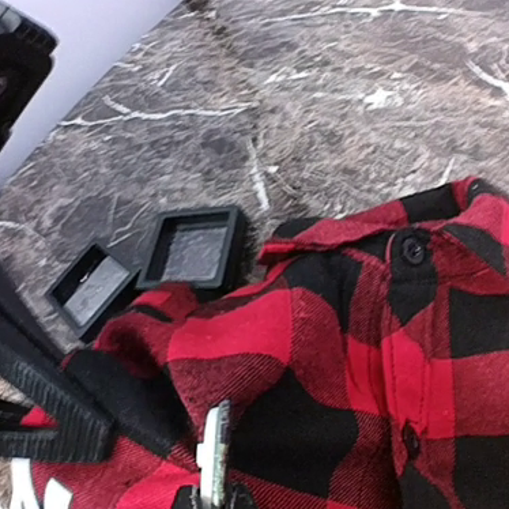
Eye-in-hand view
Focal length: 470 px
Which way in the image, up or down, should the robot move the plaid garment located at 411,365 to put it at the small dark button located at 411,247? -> up
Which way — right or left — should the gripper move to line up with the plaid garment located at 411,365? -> right
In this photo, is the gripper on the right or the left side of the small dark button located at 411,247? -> left
